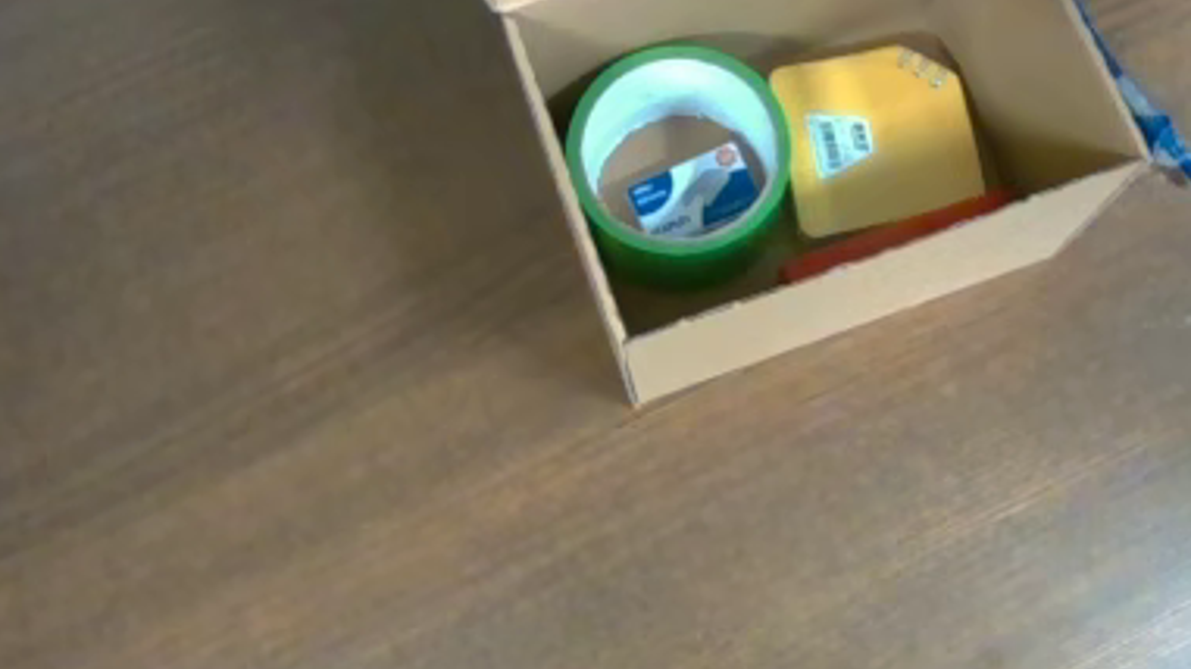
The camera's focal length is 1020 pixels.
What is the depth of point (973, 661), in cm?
40.4
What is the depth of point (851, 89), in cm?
43.8
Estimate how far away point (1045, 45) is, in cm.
36.9
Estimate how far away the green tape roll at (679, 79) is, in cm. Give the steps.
True size: about 9.7 cm
Edge pixels: (678, 45), (678, 286)
Size in the image = 286 - 45 = 241 px
Depth = focal length * true size / size in the image = 1020 * 9.7 / 241 = 41.1 cm
